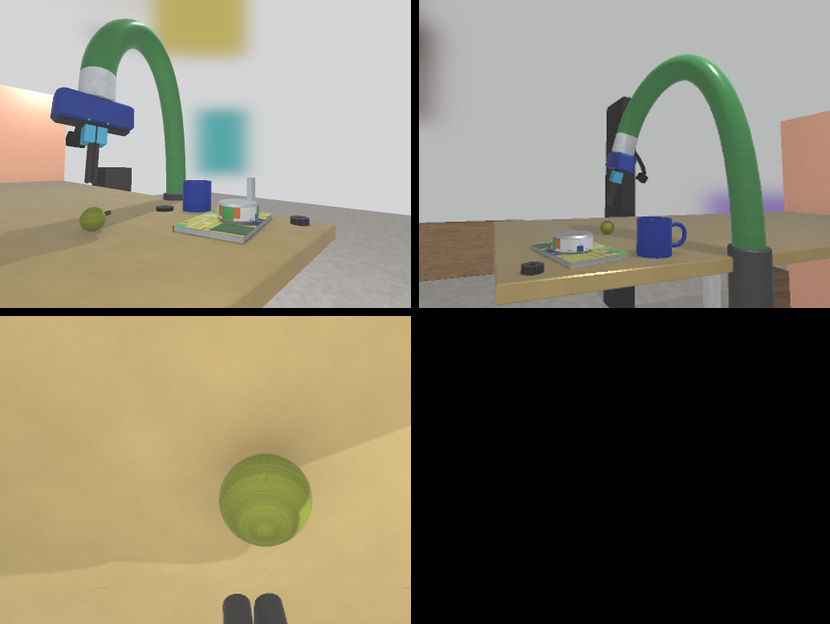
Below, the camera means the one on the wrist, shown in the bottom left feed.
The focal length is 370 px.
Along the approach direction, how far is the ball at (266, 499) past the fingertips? 4.4 centimetres.
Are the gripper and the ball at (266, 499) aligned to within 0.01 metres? No.
